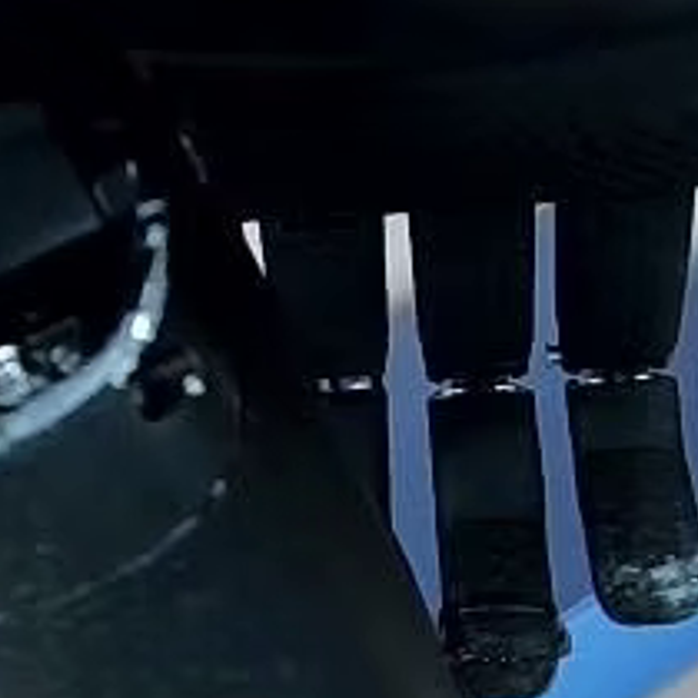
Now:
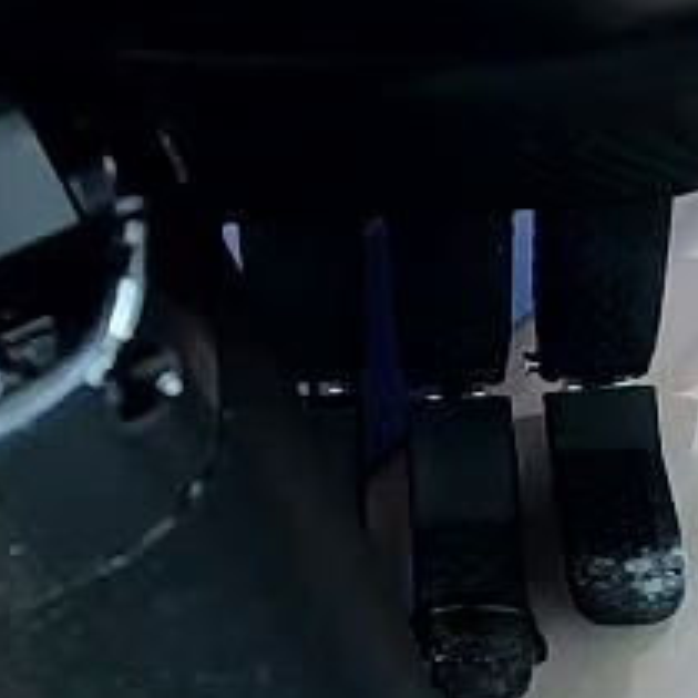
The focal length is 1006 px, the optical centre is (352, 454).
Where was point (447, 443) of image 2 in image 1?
moved
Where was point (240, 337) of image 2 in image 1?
on the gripper
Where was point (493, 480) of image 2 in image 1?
moved
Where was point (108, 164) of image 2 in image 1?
on the gripper
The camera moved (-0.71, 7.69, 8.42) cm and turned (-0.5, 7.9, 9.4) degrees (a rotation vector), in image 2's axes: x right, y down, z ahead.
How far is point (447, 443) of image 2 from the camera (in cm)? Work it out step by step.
Same point in image 1: it moved, so can't triangulate
Depth by eye ≈ 14.2 cm
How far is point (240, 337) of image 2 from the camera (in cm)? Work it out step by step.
Same point in image 1: it moves with the camera, so can't triangulate
Depth by eye ≈ 6.4 cm
